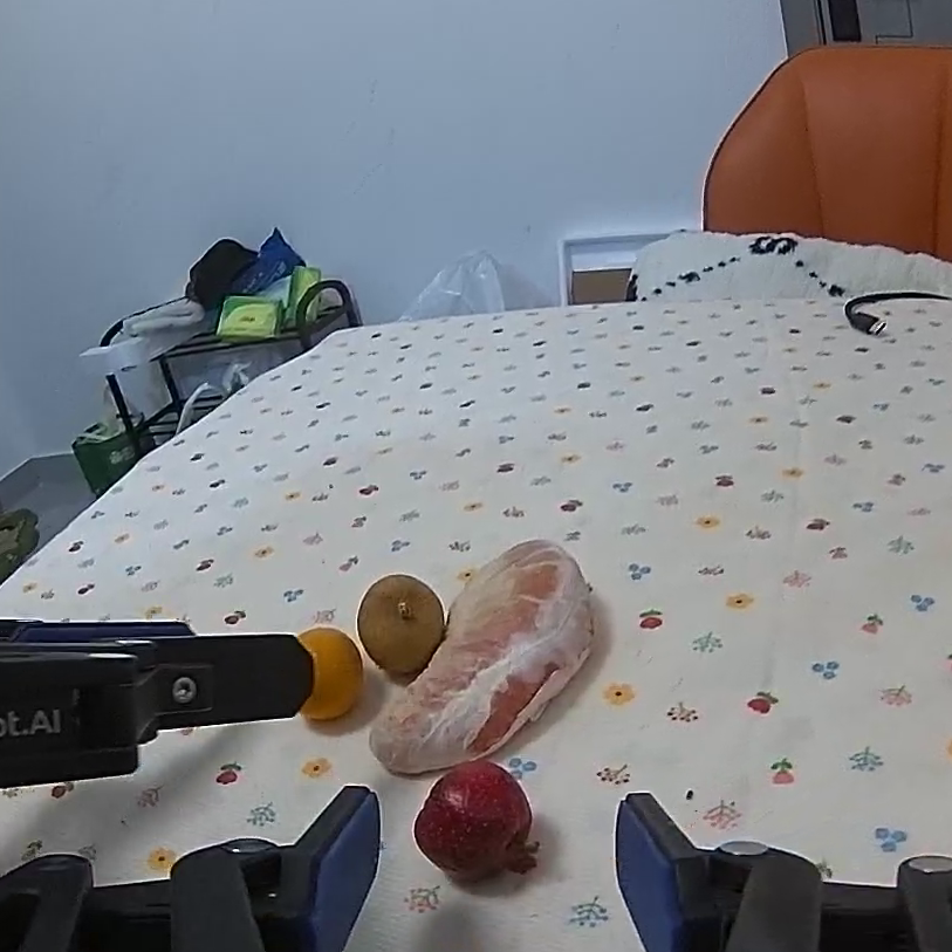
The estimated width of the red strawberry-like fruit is 2.6 centimeters.
